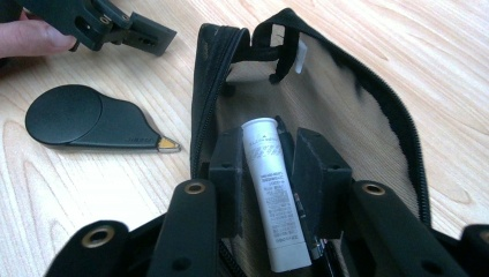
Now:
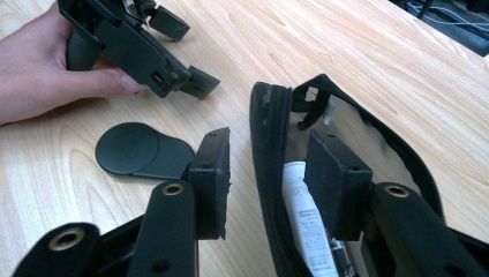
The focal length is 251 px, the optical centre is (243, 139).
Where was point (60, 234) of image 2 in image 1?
on the gripper
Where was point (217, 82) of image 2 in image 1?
[172, 33]
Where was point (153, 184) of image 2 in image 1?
[101, 154]
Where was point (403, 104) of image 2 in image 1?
[395, 49]
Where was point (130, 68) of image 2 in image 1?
[49, 14]
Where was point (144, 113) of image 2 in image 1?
[92, 76]
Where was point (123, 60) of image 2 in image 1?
[37, 4]
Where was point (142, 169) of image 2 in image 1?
[81, 137]
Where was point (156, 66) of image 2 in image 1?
[78, 9]
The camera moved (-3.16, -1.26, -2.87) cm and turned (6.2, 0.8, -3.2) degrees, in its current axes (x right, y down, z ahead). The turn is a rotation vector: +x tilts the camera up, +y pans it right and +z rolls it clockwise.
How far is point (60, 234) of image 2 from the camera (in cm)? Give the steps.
Same point in image 1: it moves with the camera, so can't triangulate
Depth by eye ≈ 5.7 cm
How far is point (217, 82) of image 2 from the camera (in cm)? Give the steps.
Same point in image 1: (172, 33)
Lens distortion: small
With the camera's turn undone = (172, 33) rotated by (-6.2, -0.8, 3.2) degrees = (176, 60)
Disparity in x = 176 - 217 = -41 px
Pixels from centre = 176 - 243 = -67 px
Depth = (focal length · move right - pixels from centre · move ahead) / disparity = (251 · (-3.16) - (-67) · (-2.87)) / (-41) = (-793.16 - 192.29) / (-41) = -985.45 / (-41) = 24.0 cm
